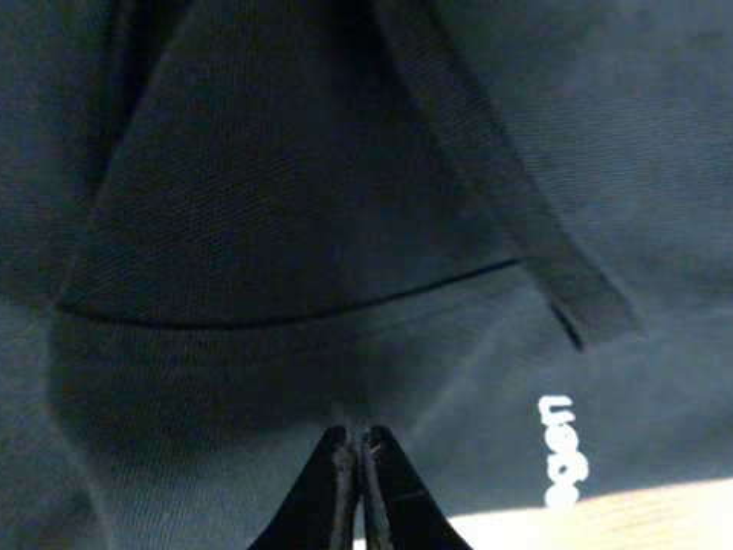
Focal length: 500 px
- Looking at this photo, what's the depth of pixel column 104, row 110?
Options: 1.3 inches | 2.3 inches | 0.8 inches | 4.0 inches
- 4.0 inches
- What's the z-distance of pixel column 66, row 208 from the camera?
Options: 15.0 inches | 4.1 inches | 2.1 inches | 7.8 inches
- 4.1 inches
- How far from the camera would you say pixel column 101, row 71 is?
Options: 3.9 inches | 2.0 inches | 7.5 inches | 1.1 inches
- 3.9 inches
- Pixel column 237, row 90 is it farther from camera than pixel column 558, row 365?
Options: Yes | No
- No
- whether pixel column 219, row 92 is farther from the viewer than pixel column 700, row 483
Options: No | Yes
- No
- Distance of pixel column 104, row 110 relative to pixel column 219, row 92?
Options: 0.6 inches | 1.0 inches | 1.7 inches
- 1.0 inches
- From pixel column 237, row 90, how far is pixel column 66, row 208?
Options: 1.1 inches | 2.7 inches | 1.7 inches | 0.7 inches
- 1.7 inches
- Distance, pixel column 558, row 365 to pixel column 101, row 71?
Options: 5.2 inches | 3.2 inches
- 5.2 inches
